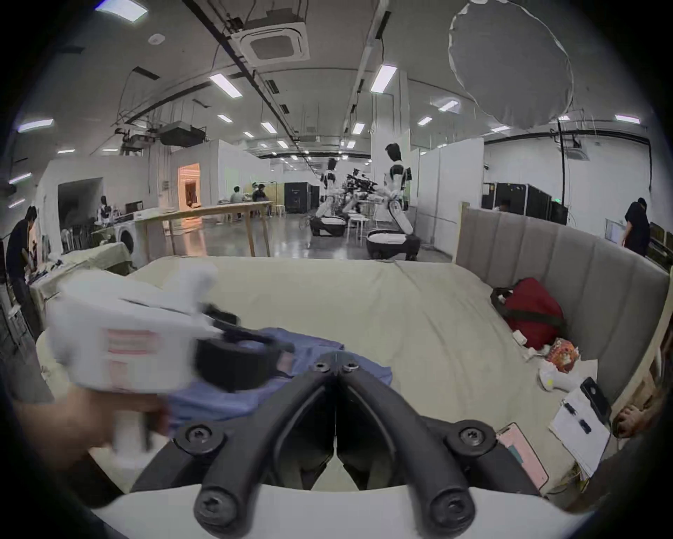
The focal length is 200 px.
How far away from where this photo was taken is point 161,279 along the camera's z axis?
75.1 cm

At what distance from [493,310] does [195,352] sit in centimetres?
82.1

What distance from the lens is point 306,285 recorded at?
77.5cm

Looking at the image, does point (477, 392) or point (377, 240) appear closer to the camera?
point (477, 392)

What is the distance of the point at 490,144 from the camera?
5.33 m

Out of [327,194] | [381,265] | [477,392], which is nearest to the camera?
[477,392]

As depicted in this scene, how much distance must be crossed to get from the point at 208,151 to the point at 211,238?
388.7 cm

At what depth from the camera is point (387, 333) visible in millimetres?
498

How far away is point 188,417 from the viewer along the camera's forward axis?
0.23 metres

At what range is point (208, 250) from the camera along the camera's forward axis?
10.364ft

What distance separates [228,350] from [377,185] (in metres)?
2.37

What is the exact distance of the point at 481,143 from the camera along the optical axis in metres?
1.76

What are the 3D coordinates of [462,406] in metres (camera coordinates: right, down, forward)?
(0.238, 0.258, 0.268)

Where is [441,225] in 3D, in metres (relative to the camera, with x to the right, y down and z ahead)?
(1.715, -0.720, 2.921)

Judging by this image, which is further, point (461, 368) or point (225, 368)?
point (461, 368)

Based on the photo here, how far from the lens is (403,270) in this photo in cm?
95.3

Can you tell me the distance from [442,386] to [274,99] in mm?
9323

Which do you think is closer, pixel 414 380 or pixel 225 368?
pixel 225 368

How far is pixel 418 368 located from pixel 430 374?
0.03m

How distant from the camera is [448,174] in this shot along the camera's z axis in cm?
256.6

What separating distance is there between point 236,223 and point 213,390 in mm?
6628

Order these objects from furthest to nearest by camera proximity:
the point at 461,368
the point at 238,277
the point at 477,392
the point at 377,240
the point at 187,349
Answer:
the point at 377,240 → the point at 238,277 → the point at 461,368 → the point at 477,392 → the point at 187,349

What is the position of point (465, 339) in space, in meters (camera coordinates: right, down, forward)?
(0.354, 0.190, 0.452)
